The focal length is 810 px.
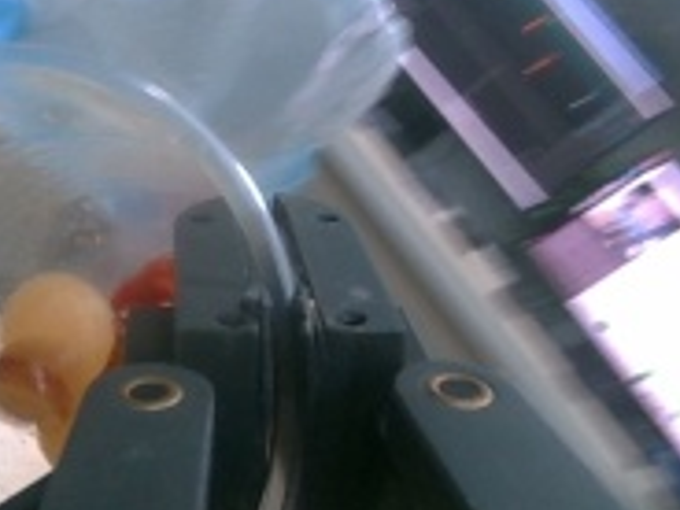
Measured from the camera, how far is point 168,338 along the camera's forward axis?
0.083 meters

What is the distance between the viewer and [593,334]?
6.086 feet

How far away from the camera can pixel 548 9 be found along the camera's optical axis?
181.2cm

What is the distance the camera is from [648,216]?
5.961ft

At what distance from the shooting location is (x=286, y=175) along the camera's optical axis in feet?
0.810

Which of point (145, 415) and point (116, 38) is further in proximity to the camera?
point (116, 38)

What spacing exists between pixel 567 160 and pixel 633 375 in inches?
18.46

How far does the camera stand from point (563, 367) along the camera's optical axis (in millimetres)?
1786

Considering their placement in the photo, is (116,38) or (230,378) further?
(116,38)

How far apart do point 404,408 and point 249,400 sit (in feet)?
0.056

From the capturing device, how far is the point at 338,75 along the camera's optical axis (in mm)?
222

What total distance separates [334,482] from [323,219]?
0.131ft

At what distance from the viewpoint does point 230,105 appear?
0.206m

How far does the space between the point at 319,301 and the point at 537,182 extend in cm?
186.1

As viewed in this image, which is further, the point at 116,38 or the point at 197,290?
the point at 116,38

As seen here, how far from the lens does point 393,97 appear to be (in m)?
1.939

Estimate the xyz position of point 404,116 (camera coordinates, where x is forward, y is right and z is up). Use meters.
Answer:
(1.940, 0.143, 0.327)

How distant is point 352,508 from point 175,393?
0.023 m

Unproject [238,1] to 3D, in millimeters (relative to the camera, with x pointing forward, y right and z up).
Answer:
(183, -24, 59)

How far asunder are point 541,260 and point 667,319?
26.4cm

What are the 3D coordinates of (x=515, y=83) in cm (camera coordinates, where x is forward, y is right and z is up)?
(185.3, 37.4, 38.0)
